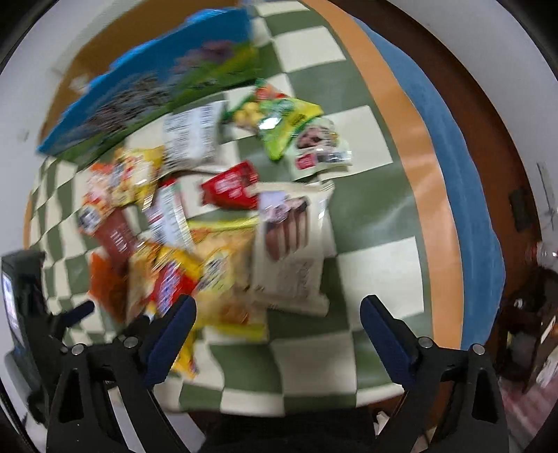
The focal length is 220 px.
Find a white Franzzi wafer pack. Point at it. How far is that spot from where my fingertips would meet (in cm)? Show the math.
Where the fingertips would meet: at (278, 296), depth ≈ 12.9 cm
White Franzzi wafer pack: at (287, 260), depth ≈ 21.1 cm
Ahead = object depth − fingertip depth = 21.1 − 12.9 = 8.2 cm
Right of the fingertips ≈ 1.0 cm
Down from the fingertips ≈ -1.4 cm
Total distance = √(ahead² + right² + down²) = √(8.2² + 1.0² + (-1.4)²) = 8.4 cm
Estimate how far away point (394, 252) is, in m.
0.195
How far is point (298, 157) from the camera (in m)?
0.216
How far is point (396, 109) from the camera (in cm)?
19.3
